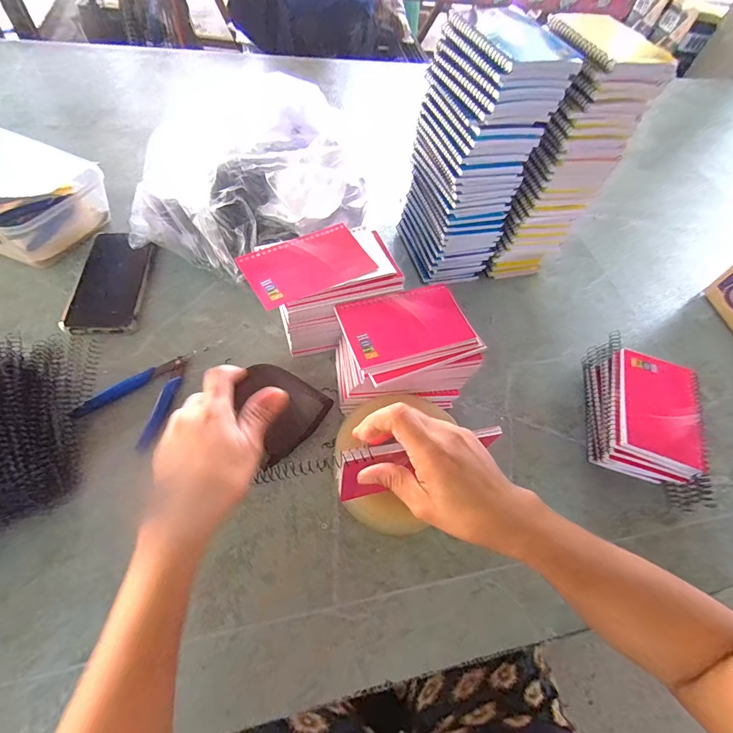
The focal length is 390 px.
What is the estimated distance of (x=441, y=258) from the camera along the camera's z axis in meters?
0.557

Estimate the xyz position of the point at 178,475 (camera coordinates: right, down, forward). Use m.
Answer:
(-0.126, 0.073, 0.264)

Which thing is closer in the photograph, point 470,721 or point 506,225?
point 470,721

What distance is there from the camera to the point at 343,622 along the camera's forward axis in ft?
1.144

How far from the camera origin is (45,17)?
168.7 centimetres

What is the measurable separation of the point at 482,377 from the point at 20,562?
504 millimetres

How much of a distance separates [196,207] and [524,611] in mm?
615

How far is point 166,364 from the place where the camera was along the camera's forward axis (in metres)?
0.462

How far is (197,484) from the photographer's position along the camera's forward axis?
0.861 feet

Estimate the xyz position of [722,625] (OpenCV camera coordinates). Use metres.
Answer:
(0.252, 0.184, 0.280)

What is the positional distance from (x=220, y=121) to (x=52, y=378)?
44.4 centimetres

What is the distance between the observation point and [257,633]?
1.108ft

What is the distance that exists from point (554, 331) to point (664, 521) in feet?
0.869

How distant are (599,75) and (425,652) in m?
0.582

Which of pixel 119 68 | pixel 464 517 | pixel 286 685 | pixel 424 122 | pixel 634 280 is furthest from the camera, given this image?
pixel 119 68

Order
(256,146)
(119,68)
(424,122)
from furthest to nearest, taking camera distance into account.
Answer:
1. (119,68)
2. (256,146)
3. (424,122)

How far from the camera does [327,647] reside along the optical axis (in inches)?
13.28

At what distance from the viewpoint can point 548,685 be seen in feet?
1.506

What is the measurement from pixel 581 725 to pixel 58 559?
4.647 feet

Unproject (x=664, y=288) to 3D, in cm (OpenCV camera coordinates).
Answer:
(49.0, -12.9, 64.9)

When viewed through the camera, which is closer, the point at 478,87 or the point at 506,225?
the point at 478,87

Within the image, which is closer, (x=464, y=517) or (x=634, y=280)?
(x=464, y=517)

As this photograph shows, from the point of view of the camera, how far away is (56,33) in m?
1.761
